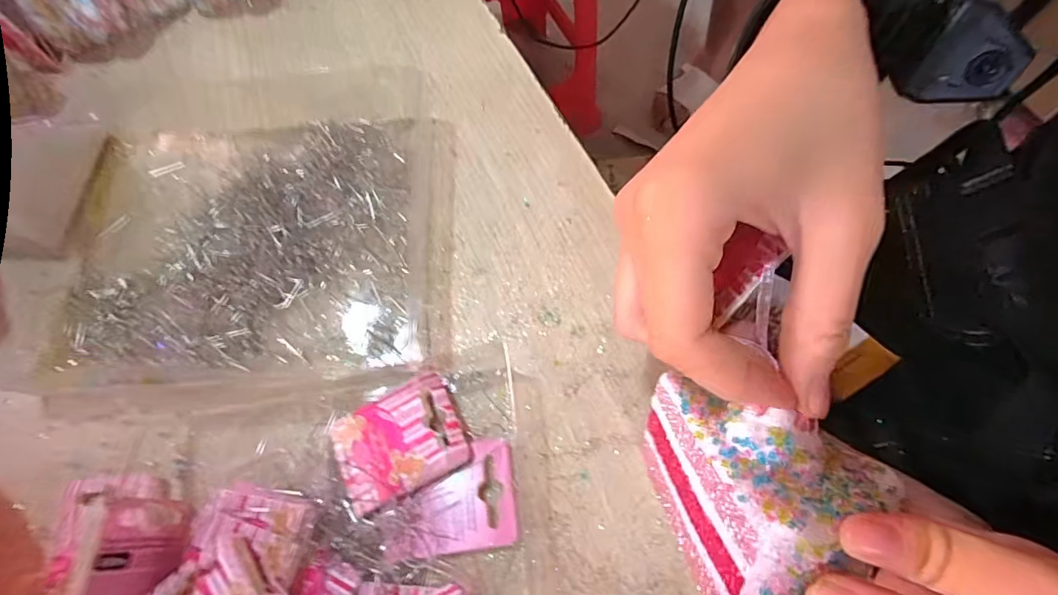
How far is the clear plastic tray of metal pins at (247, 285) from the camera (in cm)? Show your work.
Edge pixels: (64, 298), (445, 274)
Actual size ≈ 20.8 cm
Apparent size = √((445 − 64)² + (298 − 274)²) = 382 px
Focal length ≈ 480 px
Distance = focal length × actual size / apparent size = 480 × 20.8 / 382 = 26.1 cm
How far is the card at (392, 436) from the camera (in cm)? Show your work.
Edge pixels: (340, 472), (460, 412)
Actual size ≈ 6.2 cm
Apparent size = √((460 − 340)² + (472 − 412)²) = 134 px
Distance = focal length × actual size / apparent size = 480 × 6.2 / 134 = 22.2 cm
